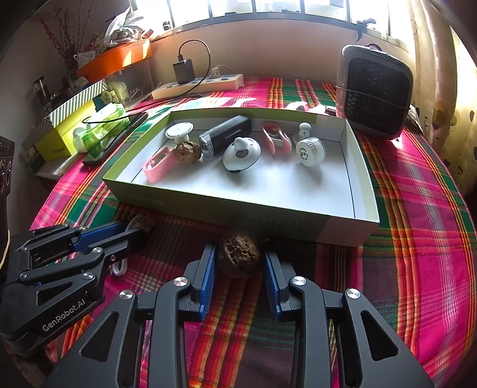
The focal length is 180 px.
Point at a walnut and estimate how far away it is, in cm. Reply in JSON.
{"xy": [239, 255], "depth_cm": 10.2}
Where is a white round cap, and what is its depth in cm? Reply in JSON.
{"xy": [310, 150], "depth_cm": 15.7}
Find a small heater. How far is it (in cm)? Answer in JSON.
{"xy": [358, 92], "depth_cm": 17.1}
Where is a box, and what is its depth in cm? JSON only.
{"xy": [325, 202], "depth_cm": 14.5}
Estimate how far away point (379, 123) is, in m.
0.183
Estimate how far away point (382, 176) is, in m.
0.158
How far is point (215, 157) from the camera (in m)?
0.199
